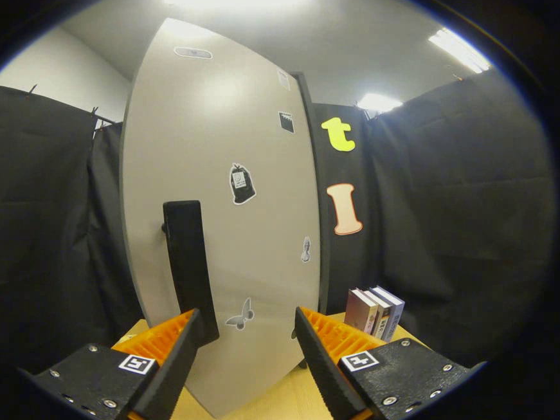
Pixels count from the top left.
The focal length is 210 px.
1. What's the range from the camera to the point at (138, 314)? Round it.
0.76 m, roughly.
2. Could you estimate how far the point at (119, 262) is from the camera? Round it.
0.79 m or so.
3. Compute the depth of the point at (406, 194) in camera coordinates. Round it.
Approximately 1.01 m.
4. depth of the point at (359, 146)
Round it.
The point at (359, 146) sits about 1.20 m away.
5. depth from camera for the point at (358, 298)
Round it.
It's roughly 0.59 m from the lens.
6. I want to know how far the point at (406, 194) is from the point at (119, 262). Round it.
Just about 1.55 m.
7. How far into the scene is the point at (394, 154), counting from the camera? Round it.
That's 1.06 m.
